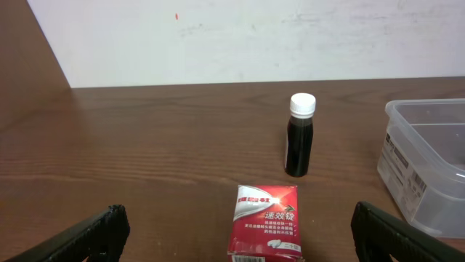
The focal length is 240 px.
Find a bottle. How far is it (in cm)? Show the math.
Position in the image: (299, 126)
Endpoints: (287, 133), (312, 136)
Size in pixels = √((312 - 287)² + (136 - 133)²) = 25 px
True size ≈ 3.1 cm
Distance from the camera = focal length · true size / size in pixels = 240 · 3.1 / 25 = 29.8 cm
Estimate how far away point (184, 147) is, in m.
0.401
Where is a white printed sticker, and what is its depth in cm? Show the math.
Position in the image: (407, 181)
Endpoints: (383, 146), (418, 205)
Size in pixels = √((418 - 383)² + (205 - 146)²) = 69 px
True size ≈ 7.8 cm
Distance from the camera = focal length · true size / size in pixels = 240 · 7.8 / 69 = 27.1 cm
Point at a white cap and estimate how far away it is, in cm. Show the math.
Position in the image: (302, 100)
Endpoints: (302, 93), (302, 118)
Size in pixels = 118 - 93 = 25 px
True size ≈ 2.9 cm
Distance from the camera = focal length · true size / size in pixels = 240 · 2.9 / 25 = 27.8 cm
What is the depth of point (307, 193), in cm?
30.6
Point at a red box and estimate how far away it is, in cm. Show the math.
Position in the image: (265, 236)
Endpoints: (233, 223), (298, 223)
Size in pixels = 298 - 233 = 65 px
True size ≈ 5.6 cm
Distance from the camera = focal length · true size / size in pixels = 240 · 5.6 / 65 = 20.7 cm
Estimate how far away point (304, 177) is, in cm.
32.9
